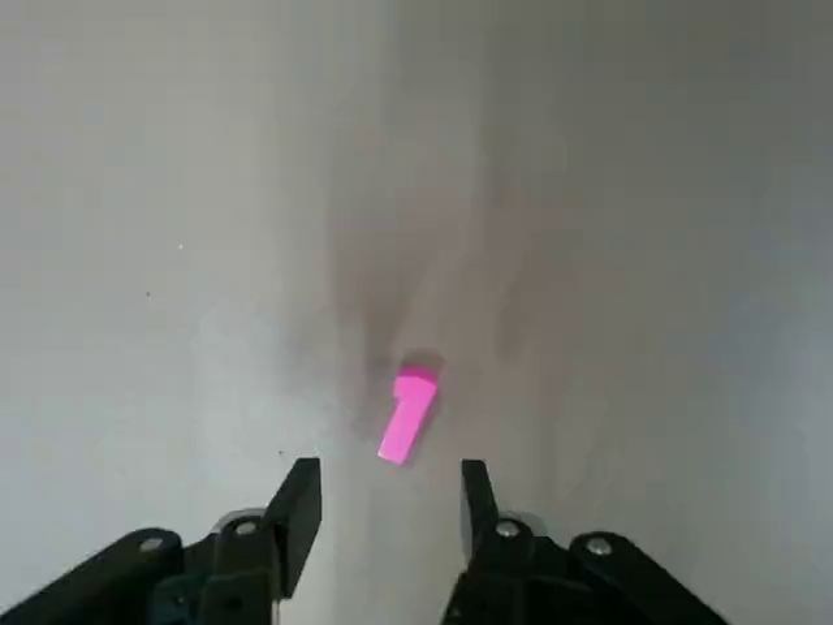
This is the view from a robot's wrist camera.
The left/right gap between the gripper fingers and the pink block measures 0.6cm to the right.
Seen from the camera, the pink block lies at a depth of 19.3cm.
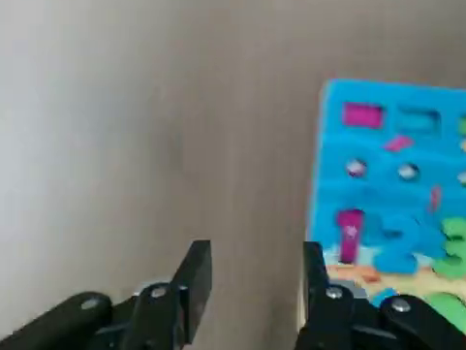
The left/right gap between the gripper fingers and the pink block located at column 357, row 113 measures 5.5cm to the right.
Seen from the camera, the toy board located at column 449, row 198 lies at a depth of 23.5cm.
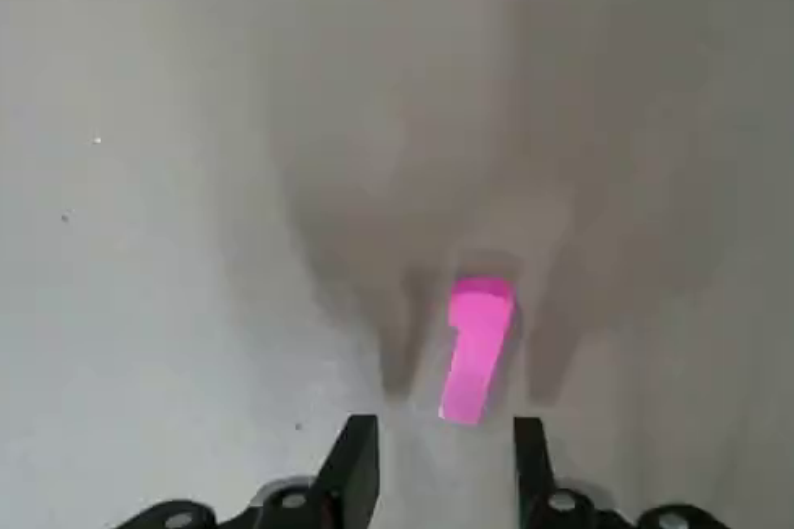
The left/right gap between the gripper fingers and the pink block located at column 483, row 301 measures 0.9cm to the right.
Seen from the camera, the pink block lies at a depth of 15.6cm.
